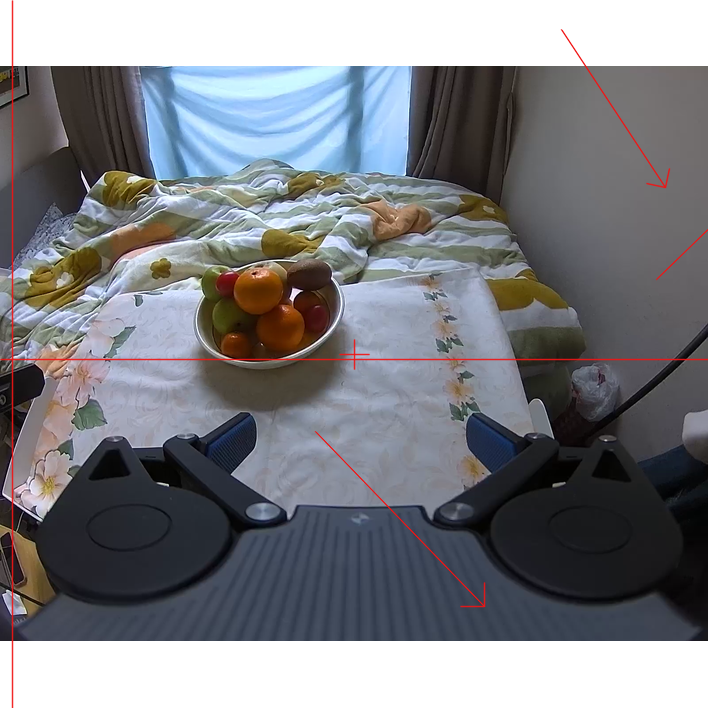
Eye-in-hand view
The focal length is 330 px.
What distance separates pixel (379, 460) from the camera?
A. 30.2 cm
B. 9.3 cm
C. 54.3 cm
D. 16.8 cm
A. 30.2 cm
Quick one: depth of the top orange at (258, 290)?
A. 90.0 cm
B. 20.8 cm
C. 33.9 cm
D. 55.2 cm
C. 33.9 cm
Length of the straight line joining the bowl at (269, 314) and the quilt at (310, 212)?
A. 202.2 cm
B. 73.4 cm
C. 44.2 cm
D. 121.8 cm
B. 73.4 cm
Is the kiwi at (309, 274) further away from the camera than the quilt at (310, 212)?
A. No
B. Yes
A. No
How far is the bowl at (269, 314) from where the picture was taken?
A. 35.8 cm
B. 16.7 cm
A. 35.8 cm
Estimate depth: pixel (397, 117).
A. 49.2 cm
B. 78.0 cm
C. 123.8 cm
C. 123.8 cm
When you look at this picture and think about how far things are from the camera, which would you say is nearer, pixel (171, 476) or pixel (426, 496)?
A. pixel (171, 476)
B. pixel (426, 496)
A. pixel (171, 476)
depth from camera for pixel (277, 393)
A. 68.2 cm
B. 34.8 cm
B. 34.8 cm
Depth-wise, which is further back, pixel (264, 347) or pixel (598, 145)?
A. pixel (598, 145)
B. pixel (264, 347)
A. pixel (598, 145)
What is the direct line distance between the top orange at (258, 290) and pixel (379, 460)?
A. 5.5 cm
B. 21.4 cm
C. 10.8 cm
B. 21.4 cm
